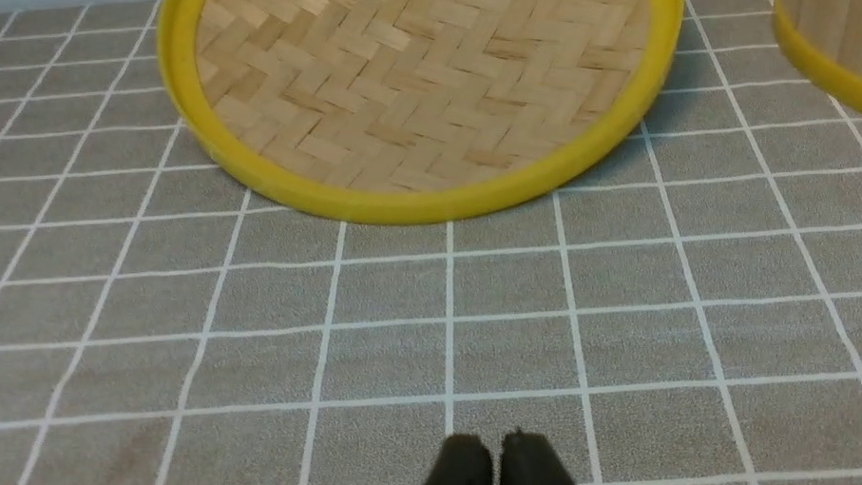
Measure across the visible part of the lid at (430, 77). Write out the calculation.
Actual size ≈ 24.0 cm
Edge pixels: (163, 77), (665, 77)
Size in the image = 665 - 163 = 502 px
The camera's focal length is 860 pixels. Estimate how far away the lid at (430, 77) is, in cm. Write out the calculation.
Distance = focal length · actual size / size in the image = 860 · 24.0 / 502 = 41.1 cm
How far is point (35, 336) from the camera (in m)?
0.335
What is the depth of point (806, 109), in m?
0.422
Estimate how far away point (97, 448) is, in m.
0.293
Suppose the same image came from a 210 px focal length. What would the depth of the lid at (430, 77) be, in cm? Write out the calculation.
Distance = focal length · actual size / size in the image = 210 · 24.0 / 502 = 10.0 cm
